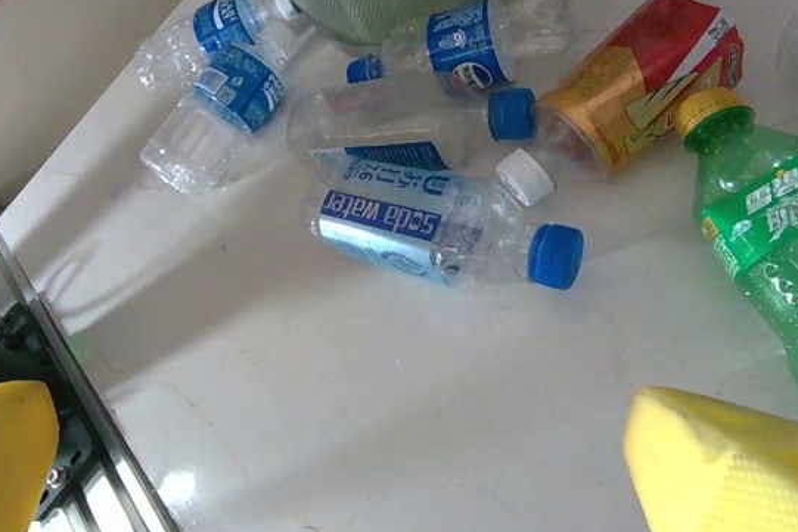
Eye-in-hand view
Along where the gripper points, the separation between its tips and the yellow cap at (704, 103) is 0.21 m.
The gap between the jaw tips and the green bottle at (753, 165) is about 0.24 m.
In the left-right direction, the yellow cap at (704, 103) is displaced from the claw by 0.18 m right.
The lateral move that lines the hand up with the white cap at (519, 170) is 0.10 m right.
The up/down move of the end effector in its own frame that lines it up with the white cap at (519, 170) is 0.05 m down.
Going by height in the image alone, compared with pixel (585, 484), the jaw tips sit higher.
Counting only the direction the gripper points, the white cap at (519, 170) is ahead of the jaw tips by 0.22 m.
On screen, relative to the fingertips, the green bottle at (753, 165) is higher.
